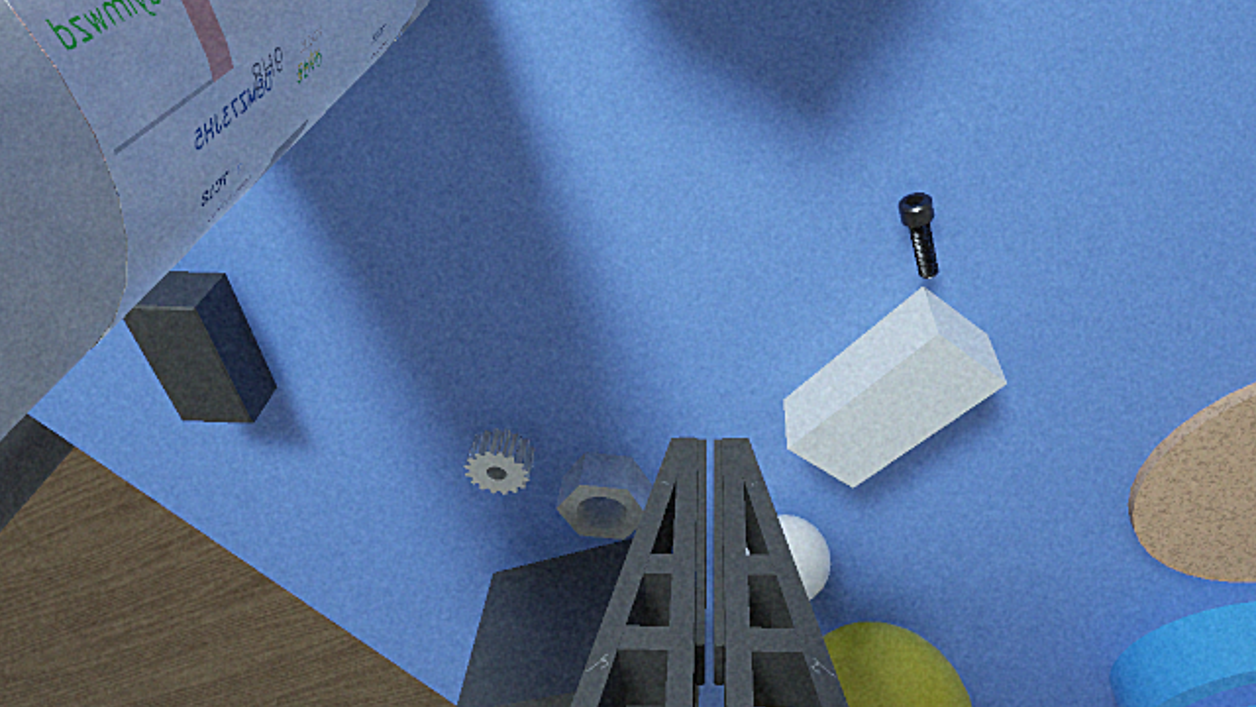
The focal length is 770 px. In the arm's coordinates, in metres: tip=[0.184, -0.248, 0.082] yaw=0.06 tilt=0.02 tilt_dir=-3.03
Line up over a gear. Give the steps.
Gear: pixel (499, 460)
Where the gripper would land: (717, 212)
Error right in the image ≈ -0.065 m
Error up in the image ≈ -0.082 m
Image right, in the arm's axes = (cos(yaw), sin(yaw)) = (cos(0.06), sin(0.06)) = (0.998, 0.060)
Image up, in the arm's axes = (-sin(yaw), cos(yaw)) = (-0.060, 0.998)
Move = error right · image right + error up · image up = -0.065 · (0.998, 0.060) + (-0.082) · (-0.060, 0.998) = (-0.060, -0.086) m
New position = tip + move = (0.184, -0.248) + (-0.060, -0.086) = (0.124, -0.334) m
Distance to move = √((-0.060)² + (-0.086)²) = 0.105 m
Lined up to begin with (within 0.02 m)? 0.105 ≥ 0.02, so no
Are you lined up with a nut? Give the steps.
Nut: pixel (603, 482)
Where the gripper would land: (717, 212)
Error right in the image ≈ -0.033 m
Error up in the image ≈ -0.088 m
Image right, in the arm's axes = (cos(yaw), sin(yaw)) = (cos(0.06), sin(0.06)) = (0.998, 0.060)
Image up, in the arm's axes = (-sin(yaw), cos(yaw)) = (-0.060, 0.998)
Move = error right · image right + error up · image up = -0.033 · (0.998, 0.060) + (-0.088) · (-0.060, 0.998) = (-0.028, -0.090) m
New position = tip + move = (0.184, -0.248) + (-0.028, -0.090) = (0.156, -0.338) m
Distance to move = √((-0.028)² + (-0.090)²) = 0.094 m
Lined up (within 0.02 m)? 0.094 ≥ 0.02, so no
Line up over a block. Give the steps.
Block: pixel (891, 389)
Where the gripper would land: (717, 212)
Error right in the image ≈ 0.046 m
Error up in the image ≈ -0.040 m
Image right, in the arm's axes = (cos(yaw), sin(yaw)) = (cos(0.06), sin(0.06)) = (0.998, 0.060)
Image up, in the arm's axes = (-sin(yaw), cos(yaw)) = (-0.060, 0.998)
Move = error right · image right + error up · image up = 0.046 · (0.998, 0.060) + (-0.040) · (-0.060, 0.998) = (0.048, -0.037) m
New position = tip + move = (0.184, -0.248) + (0.048, -0.037) = (0.232, -0.285) m
Distance to move = √(0.048² + (-0.037)²) = 0.061 m
Lined up to begin with (within 0.02 m)? 0.061 ≥ 0.02, so no
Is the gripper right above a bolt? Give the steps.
Bolt: pixel (919, 230)
Where the gripper would land: (717, 212)
Error right in the image ≈ 0.048 m
Error up in the image ≈ -0.001 m
Image right, in the arm's axes = (cos(yaw), sin(yaw)) = (cos(0.06), sin(0.06)) = (0.998, 0.060)
Image up, in the arm's axes = (-sin(yaw), cos(yaw)) = (-0.060, 0.998)
Move = error right · image right + error up · image up = 0.048 · (0.998, 0.060) + (-0.001) · (-0.060, 0.998) = (0.048, 0.002) m
New position = tip + move = (0.184, -0.248) + (0.048, 0.002) = (0.232, -0.246) m
Distance to move = √(0.048² + 0.002²) = 0.048 m
Lined up (within 0.02 m)? 0.048 ≥ 0.02, so no
